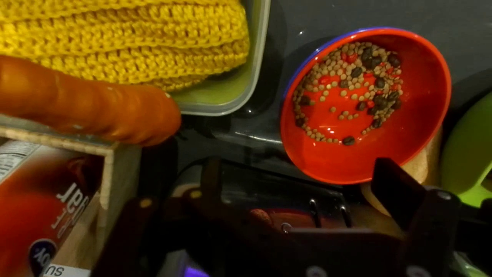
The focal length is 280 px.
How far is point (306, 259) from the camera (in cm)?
7.3
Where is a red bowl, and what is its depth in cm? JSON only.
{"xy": [423, 100], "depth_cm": 25.1}
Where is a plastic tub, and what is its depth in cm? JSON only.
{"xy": [226, 94], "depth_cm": 22.2}
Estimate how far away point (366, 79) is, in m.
0.260
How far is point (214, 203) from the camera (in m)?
0.108
